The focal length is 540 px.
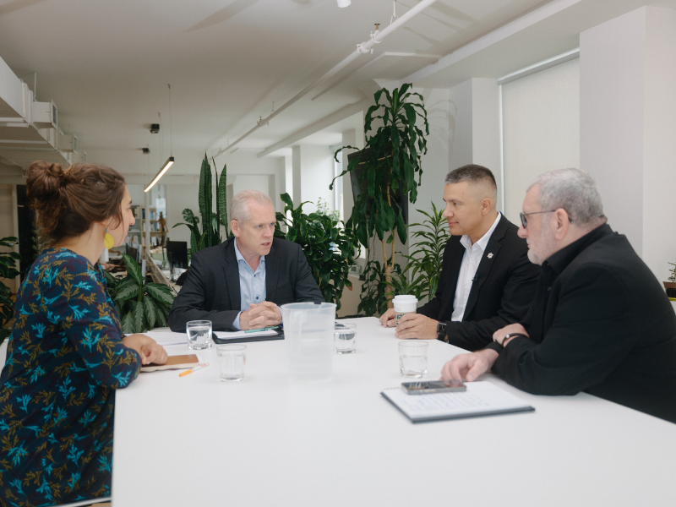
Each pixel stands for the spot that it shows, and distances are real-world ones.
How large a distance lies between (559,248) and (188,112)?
7350 millimetres

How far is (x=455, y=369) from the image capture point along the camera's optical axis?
1434mm

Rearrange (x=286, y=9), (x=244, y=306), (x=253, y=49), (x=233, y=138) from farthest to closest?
1. (x=233, y=138)
2. (x=253, y=49)
3. (x=286, y=9)
4. (x=244, y=306)

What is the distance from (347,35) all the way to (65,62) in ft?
9.47

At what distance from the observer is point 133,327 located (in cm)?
390

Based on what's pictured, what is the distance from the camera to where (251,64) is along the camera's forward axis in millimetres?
5586

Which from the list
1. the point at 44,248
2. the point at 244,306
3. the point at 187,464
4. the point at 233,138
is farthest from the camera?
the point at 233,138

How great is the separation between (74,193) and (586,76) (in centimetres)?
387

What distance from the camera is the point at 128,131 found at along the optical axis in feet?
31.1

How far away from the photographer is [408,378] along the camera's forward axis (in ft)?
4.98

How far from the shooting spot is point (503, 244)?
8.16 ft

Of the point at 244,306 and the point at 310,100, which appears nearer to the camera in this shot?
the point at 244,306

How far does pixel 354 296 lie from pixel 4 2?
587cm

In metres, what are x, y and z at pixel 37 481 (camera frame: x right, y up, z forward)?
(-0.80, -0.61, 1.44)

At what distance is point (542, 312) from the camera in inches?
64.7

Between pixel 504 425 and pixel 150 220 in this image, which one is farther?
pixel 150 220

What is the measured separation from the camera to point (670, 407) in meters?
1.41

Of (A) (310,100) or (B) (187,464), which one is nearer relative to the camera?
(B) (187,464)

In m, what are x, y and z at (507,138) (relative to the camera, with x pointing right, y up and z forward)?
(1.74, 1.18, 5.53)

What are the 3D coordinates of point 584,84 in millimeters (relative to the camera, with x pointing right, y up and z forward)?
(1893, 1296, 4141)

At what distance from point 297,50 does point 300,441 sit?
4.70 m

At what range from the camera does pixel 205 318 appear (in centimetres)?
234

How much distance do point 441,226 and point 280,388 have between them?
4616 millimetres
